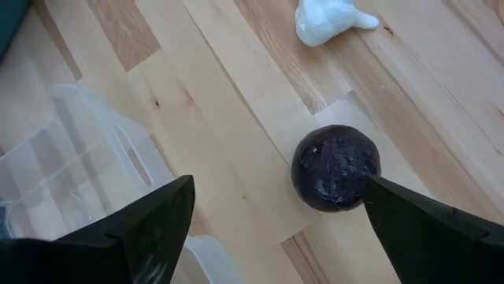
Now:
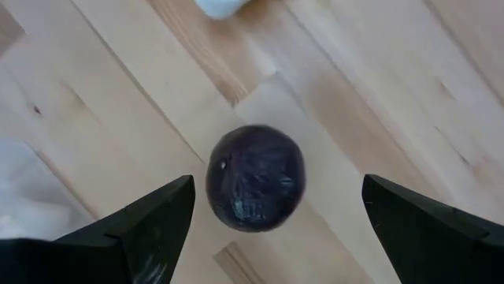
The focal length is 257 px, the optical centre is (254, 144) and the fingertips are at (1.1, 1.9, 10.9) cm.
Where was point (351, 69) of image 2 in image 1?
[417, 94]
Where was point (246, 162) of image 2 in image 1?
[337, 148]
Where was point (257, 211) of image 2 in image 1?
[342, 190]
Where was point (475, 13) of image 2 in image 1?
out of view
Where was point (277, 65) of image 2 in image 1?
[353, 86]
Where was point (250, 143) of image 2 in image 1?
[339, 134]
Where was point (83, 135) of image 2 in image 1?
[189, 126]
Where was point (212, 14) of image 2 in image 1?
[307, 42]
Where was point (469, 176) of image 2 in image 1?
out of view
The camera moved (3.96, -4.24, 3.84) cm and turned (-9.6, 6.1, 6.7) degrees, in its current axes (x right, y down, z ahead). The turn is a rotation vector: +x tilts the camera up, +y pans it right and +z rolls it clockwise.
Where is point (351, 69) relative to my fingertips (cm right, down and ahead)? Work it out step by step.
Same point in image 1: (417, 94)
Lens distortion: small
Corrected for the turn = (417, 94) rotated by (9.6, -6.1, -6.7) degrees = (379, 34)
Shift in y = 34 − 69 = -35 px
Pixels from centre = 34 − 144 = -110 px
Depth = (focal length × move down − pixels from centre × move ahead) / shift = (257 × (-4.24) − (-110) × 3.84) / (-35) = (-1089.68 − (-422.4)) / (-35) = -667.28 / (-35) = 19.1 cm
Right of the camera = (x − centre x) × depth / focal length = (351 − 254) × 19.1 / 257 = 7.2 cm
Down from the camera = (y − centre y) × depth / focal length = (69 − 144) × 19.1 / 257 = -5.6 cm
Offset = (right, down, depth) − fingertips = (7.2, -5.6, 19.1) − (1.1, 1.9, 10.9) = (6.1, -7.5, 8.2) cm
Would closing now pinch that exact spot? no
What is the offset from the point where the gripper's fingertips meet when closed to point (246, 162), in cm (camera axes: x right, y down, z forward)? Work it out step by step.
Same point in image 1: (337, 148)
Lens distortion: small
Corrected for the turn = (337, 148) rotated by (9.6, -6.1, -6.7) degrees = (306, 97)
Shift in y = 97 − 162 = -65 px
Pixels from centre = 97 − 144 = -47 px
Depth = (focal length × move down − pixels from centre × move ahead) / shift = (257 × (-4.24) − (-47) × 3.84) / (-65) = (-1089.68 − (-180.48)) / (-65) = -909.2 / (-65) = 14.0 cm
Right of the camera = (x − centre x) × depth / focal length = (246 − 254) × 14.0 / 257 = -0.4 cm
Down from the camera = (y − centre y) × depth / focal length = (162 − 144) × 14.0 / 257 = 1.0 cm
Offset = (right, down, depth) − fingertips = (-0.4, 1.0, 14.0) − (1.1, 1.9, 10.9) = (-1.5, -0.9, 3.1) cm
Would closing now pinch that exact spot? no
